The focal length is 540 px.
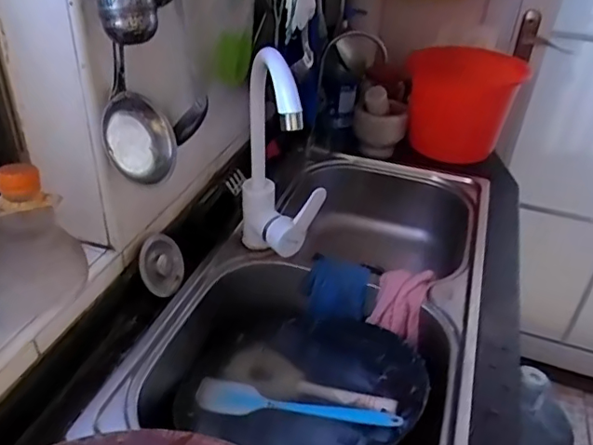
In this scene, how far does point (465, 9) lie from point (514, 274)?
1.886ft

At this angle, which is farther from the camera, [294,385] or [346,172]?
[346,172]

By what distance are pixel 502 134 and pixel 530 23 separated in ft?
0.791

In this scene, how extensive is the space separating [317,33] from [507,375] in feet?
2.141

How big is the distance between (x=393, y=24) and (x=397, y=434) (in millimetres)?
931

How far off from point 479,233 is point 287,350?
35.0 cm

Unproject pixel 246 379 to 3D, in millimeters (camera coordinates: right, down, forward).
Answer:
(-71, 220, 751)

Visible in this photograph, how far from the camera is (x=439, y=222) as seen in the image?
3.357 ft

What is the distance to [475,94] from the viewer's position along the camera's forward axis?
110.7cm

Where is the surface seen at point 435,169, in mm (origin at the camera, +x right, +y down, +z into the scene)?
(259, -98, 1020)

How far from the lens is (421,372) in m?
0.680

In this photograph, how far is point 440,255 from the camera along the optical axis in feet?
3.439

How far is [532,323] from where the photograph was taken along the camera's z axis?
5.054ft

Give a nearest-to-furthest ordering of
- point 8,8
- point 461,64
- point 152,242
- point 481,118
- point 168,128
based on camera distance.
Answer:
point 8,8 < point 168,128 < point 152,242 < point 461,64 < point 481,118

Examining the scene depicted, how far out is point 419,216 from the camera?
103.2 centimetres

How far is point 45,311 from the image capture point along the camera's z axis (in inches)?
21.99

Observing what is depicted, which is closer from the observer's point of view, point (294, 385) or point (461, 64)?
point (294, 385)

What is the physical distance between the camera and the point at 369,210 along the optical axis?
1.053 metres

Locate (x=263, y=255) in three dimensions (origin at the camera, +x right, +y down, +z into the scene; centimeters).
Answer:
(-4.8, 4.9, 79.2)

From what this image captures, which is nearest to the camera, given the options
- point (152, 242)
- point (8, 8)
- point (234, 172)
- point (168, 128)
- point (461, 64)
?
point (8, 8)

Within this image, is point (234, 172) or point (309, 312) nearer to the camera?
point (309, 312)

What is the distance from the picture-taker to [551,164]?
1258 mm

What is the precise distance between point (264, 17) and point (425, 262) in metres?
0.563
